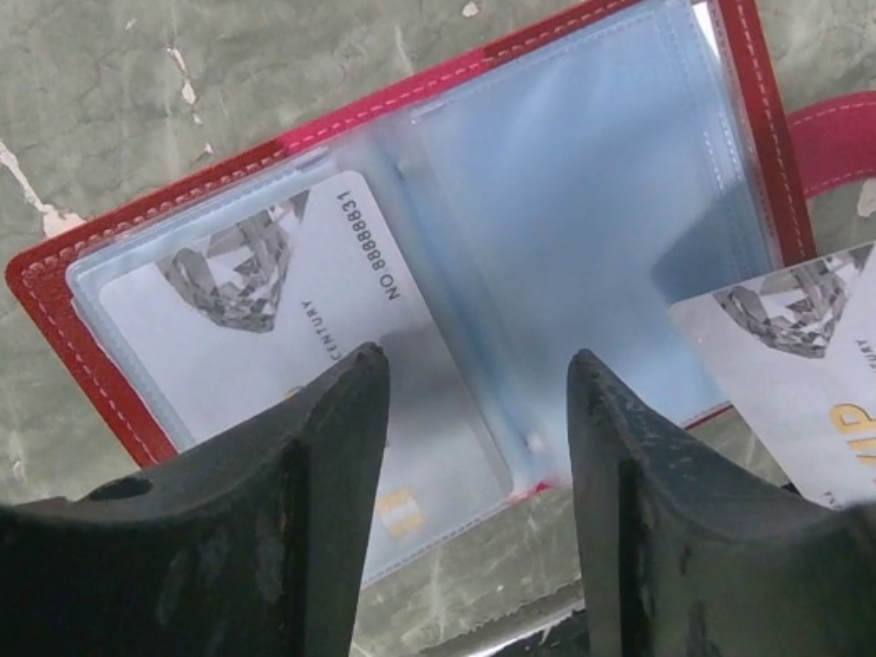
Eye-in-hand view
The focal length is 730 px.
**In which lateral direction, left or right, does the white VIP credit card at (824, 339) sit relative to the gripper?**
Right, judging by the image.

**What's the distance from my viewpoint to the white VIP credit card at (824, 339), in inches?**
Approximately 5.4 inches.

